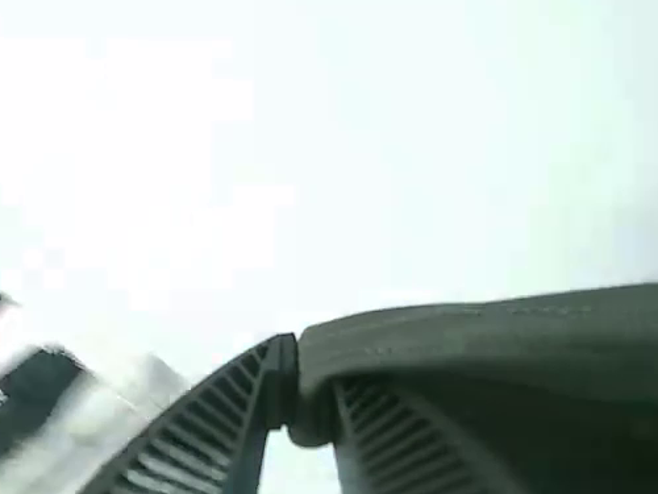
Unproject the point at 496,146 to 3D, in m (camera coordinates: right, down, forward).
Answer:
(0.142, -0.085, 0.504)

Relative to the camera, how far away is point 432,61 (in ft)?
1.617

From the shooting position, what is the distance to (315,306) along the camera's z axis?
1.857ft

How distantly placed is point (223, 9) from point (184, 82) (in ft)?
0.225

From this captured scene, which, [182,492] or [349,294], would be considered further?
[349,294]

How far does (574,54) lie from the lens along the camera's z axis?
479 mm

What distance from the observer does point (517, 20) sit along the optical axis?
0.477 m

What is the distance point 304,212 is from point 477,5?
0.222 m

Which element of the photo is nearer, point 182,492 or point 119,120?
point 182,492

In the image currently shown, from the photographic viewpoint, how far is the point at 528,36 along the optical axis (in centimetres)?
48.0

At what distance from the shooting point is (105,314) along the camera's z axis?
594 mm

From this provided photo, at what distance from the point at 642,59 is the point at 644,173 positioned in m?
0.092

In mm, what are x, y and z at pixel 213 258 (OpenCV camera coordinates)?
(-108, 11, 560)

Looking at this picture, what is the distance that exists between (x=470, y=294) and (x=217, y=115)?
11.12 inches

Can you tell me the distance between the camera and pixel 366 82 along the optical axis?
0.503 metres

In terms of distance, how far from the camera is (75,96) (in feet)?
1.736

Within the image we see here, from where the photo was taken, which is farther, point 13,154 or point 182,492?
point 13,154
